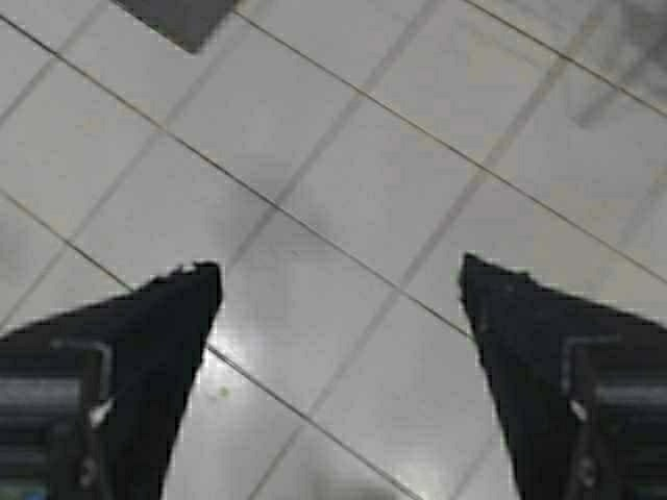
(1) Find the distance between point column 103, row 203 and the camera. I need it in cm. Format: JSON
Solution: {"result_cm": 133.0}
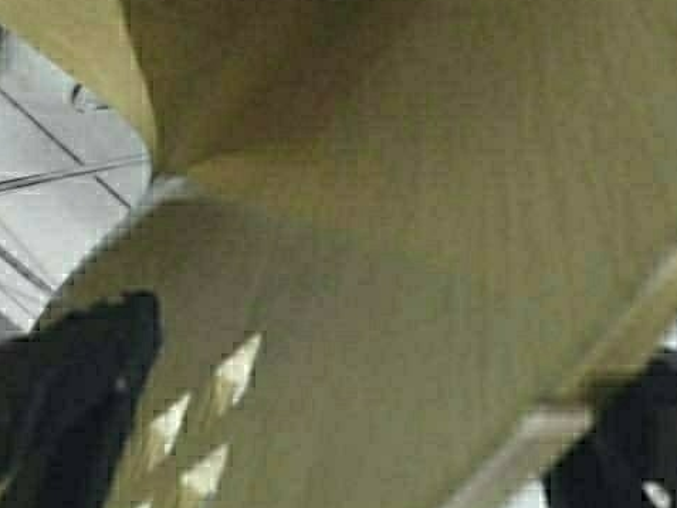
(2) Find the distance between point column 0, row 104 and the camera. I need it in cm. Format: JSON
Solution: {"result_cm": 114.3}
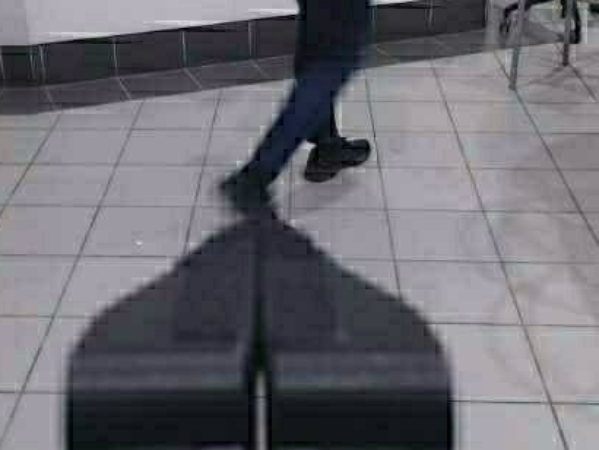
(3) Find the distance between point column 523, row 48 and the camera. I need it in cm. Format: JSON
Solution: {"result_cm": 395.6}
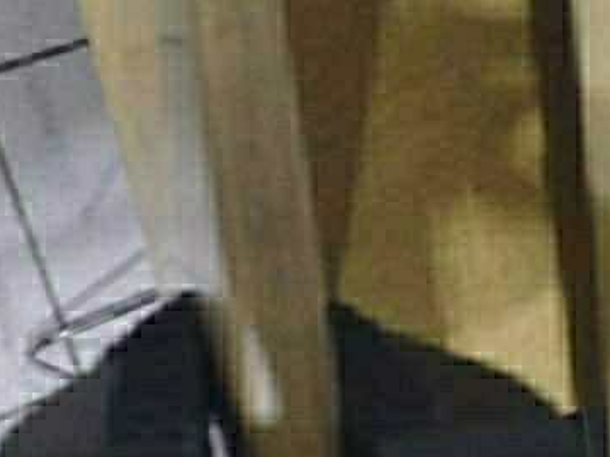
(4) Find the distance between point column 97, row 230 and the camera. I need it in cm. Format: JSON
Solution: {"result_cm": 94.8}
